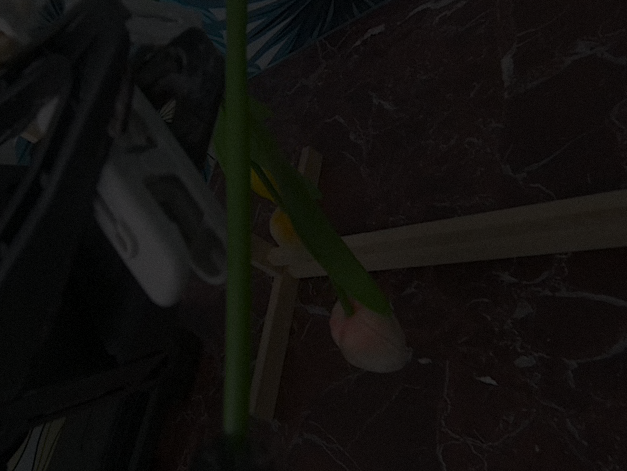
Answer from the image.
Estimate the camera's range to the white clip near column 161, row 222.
About 9.8 cm
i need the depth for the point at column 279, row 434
About 51.2 cm
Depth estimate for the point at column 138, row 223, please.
About 9.8 cm
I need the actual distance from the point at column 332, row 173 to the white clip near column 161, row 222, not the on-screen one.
About 51.4 cm
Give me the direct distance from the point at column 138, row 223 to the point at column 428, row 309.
About 37.8 cm
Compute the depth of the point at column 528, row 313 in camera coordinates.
About 39.7 cm
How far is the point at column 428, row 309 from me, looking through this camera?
About 45.3 cm
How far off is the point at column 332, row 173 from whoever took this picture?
About 60.6 cm
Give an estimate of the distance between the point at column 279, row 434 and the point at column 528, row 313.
About 24.1 cm
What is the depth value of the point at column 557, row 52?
About 45.8 cm
